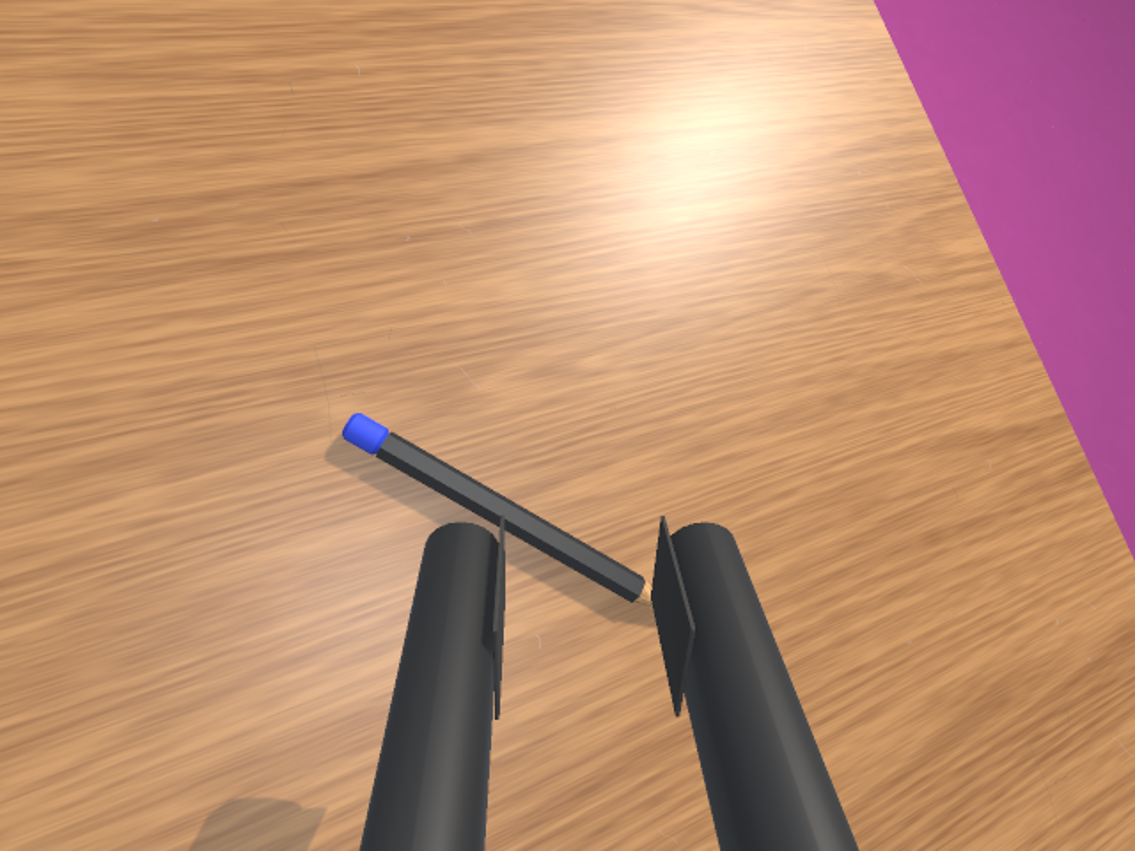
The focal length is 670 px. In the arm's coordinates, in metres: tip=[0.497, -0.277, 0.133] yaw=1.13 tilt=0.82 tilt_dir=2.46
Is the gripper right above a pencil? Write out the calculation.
Pencil: pixel (495, 506)
Where the gripper would land if lowered vertically: (514, 573)
Error right in the picture: about -0.006 m
Error up in the picture: about 0.015 m
Picture right, in the arm's axes = (cos(yaw), sin(yaw)) = (cos(1.13), sin(1.13)) = (0.427, 0.904)
Picture up, in the arm's axes = (-sin(yaw), cos(yaw)) = (-0.904, 0.427)
Move = error right * picture right + error up * picture up = -0.006 * (0.427, 0.904) + 0.015 * (-0.904, 0.427) = (-0.016, 0.001) m
Target = tip + move = (0.497, -0.277) + (-0.016, 0.001) = (0.481, -0.276) m
Length of the move = sqrt((-0.016)^2 + 0.001^2) = 0.016 m
Lined up (within 0.02 m)? 0.016 < 0.02, so yes
